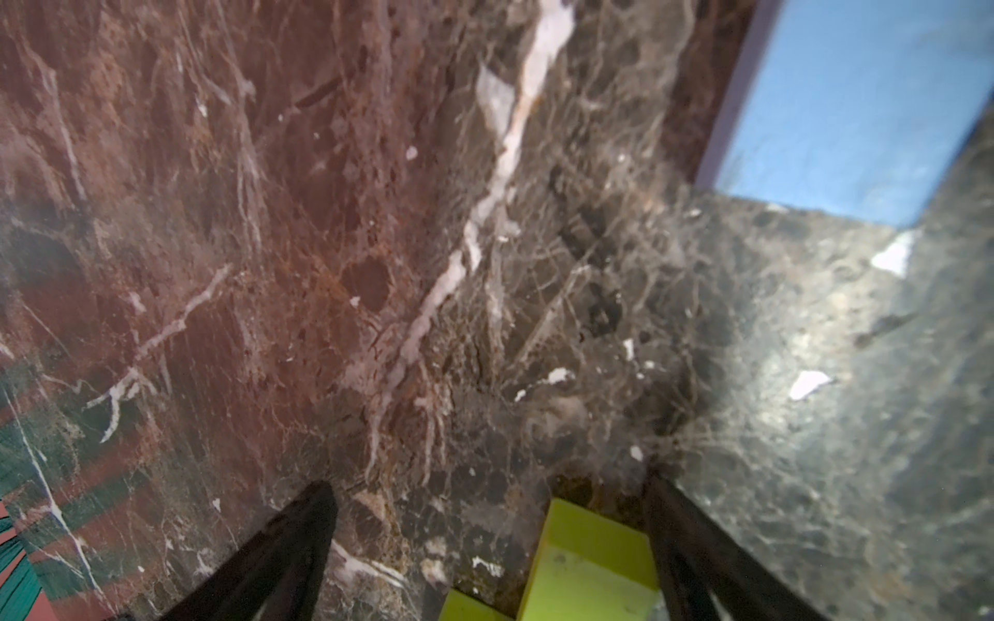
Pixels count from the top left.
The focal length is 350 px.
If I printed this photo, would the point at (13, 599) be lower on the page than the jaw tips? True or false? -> true
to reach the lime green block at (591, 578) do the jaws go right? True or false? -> true
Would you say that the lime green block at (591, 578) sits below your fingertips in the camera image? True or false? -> true
